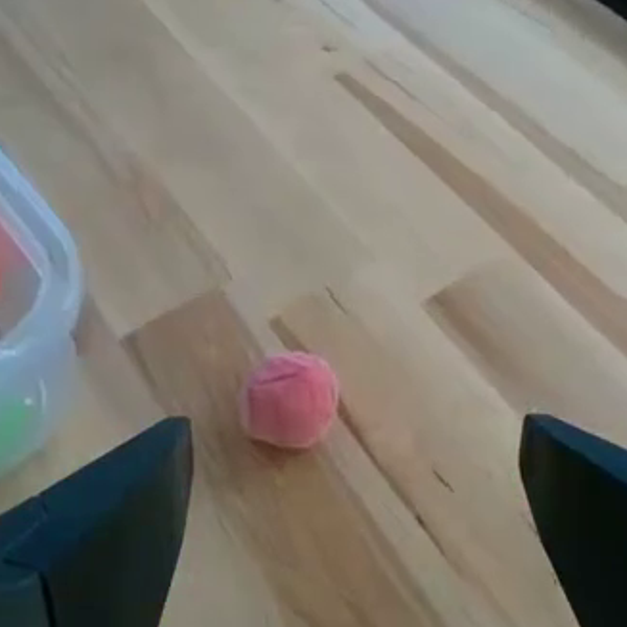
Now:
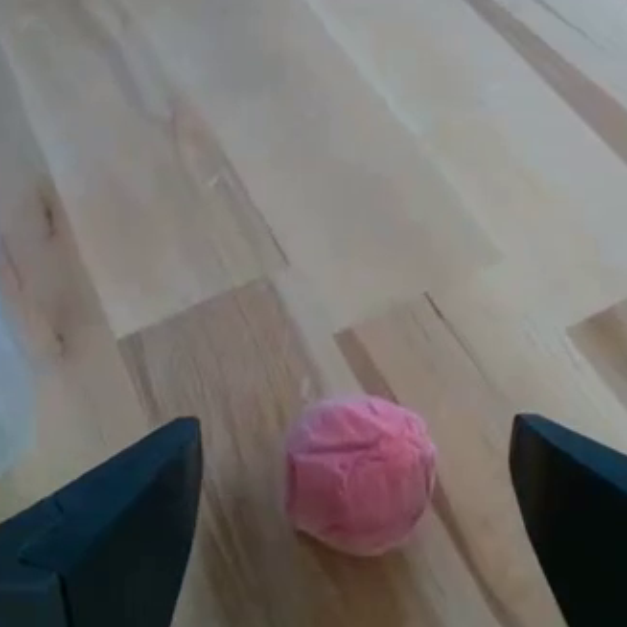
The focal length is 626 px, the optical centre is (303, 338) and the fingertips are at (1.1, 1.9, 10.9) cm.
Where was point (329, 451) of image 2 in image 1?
[272, 381]
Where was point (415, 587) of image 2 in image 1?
[331, 463]
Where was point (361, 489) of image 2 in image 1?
[293, 403]
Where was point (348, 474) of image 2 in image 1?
[284, 393]
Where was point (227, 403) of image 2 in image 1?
[201, 373]
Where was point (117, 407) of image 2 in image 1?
[124, 384]
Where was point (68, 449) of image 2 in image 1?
[94, 416]
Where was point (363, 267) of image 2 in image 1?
[282, 274]
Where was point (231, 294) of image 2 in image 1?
[194, 301]
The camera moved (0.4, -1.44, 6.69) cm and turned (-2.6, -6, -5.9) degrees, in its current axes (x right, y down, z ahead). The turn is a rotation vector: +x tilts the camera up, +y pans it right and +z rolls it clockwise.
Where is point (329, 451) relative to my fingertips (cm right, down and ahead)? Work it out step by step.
Same point in image 1: (272, 381)
Lens distortion: small
Without the rotation = (272, 381) rotated by (2.6, 6, 5.9) degrees = (335, 353)
Parallax in y = 353 - 451 = -98 px
Pixels from centre = 353 - 338 = 15 px
Depth = (focal length * move down - pixels from centre * move ahead) / parallax = (626 * (-1.44) - 15 * 6.69) / (-98) = (-901.44 - 100.35) / (-98) = -1001.79 / (-98) = 10.2 cm
Right of the camera = (x - centre x) * depth / focal length = (329 - 303) * 10.2 / 626 = 0.4 cm
Down from the camera = (y - centre y) * depth / focal length = (451 - 338) * 10.2 / 626 = 1.8 cm
Offset = (right, down, depth) - fingertips = (0.4, 1.8, 10.2) - (1.1, 1.9, 10.9) = (-0.7, -0.1, -0.7) cm
Between the fingers? yes
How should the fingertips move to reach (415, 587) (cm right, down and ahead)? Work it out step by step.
Same point in image 1: (331, 463)
Lens distortion: small
Without the rotation = (331, 463) rotated by (2.6, 6, 5.9) degrees = (385, 440)
Parallax in y = 440 - 587 = -147 px
Pixels from centre = 440 - 338 = 102 px
Depth = (focal length * move down - pixels from centre * move ahead) / parallax = (626 * (-1.44) - 102 * 6.69) / (-147) = (-901.44 - 682.38) / (-147) = -1583.82 / (-147) = 10.8 cm
Right of the camera = (x - centre x) * depth / focal length = (415 - 303) * 10.8 / 626 = 1.9 cm
Down from the camera = (y - centre y) * depth / focal length = (587 - 338) * 10.8 / 626 = 4.3 cm
Offset = (right, down, depth) - fingertips = (1.9, 4.3, 10.8) - (1.1, 1.9, 10.9) = (0.8, 2.4, -0.1) cm
Between the fingers? no
